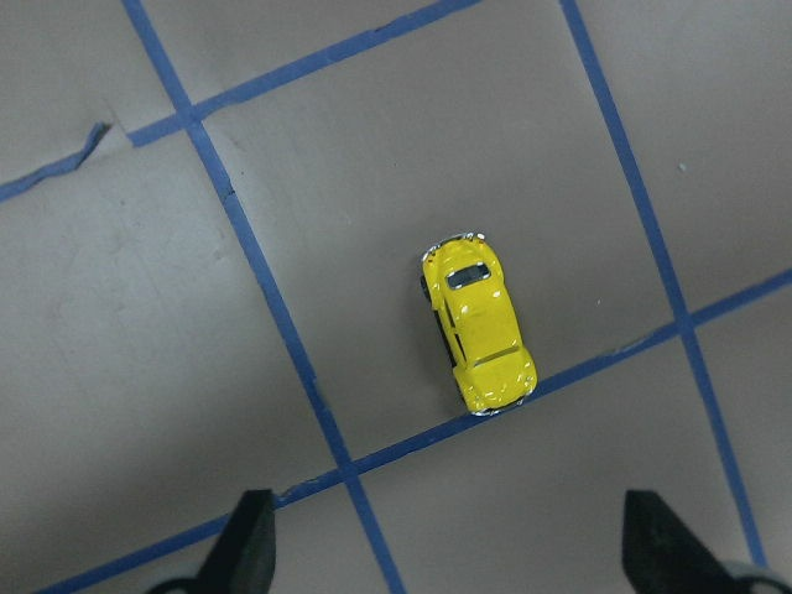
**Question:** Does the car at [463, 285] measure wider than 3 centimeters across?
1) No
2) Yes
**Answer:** 2

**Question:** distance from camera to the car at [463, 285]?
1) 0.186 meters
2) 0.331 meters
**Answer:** 2

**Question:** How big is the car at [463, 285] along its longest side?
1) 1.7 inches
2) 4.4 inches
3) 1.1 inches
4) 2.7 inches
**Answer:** 2

